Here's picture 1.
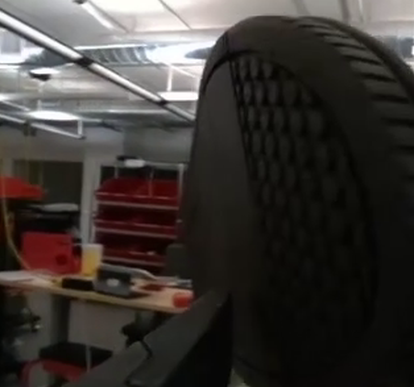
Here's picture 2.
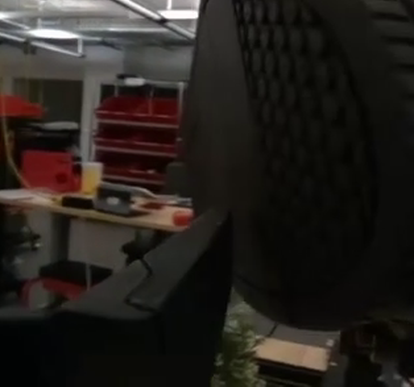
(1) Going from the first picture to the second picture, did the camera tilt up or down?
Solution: down
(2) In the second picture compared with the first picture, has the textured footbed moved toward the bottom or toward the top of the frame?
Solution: toward the top
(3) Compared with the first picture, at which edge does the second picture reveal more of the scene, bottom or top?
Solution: bottom
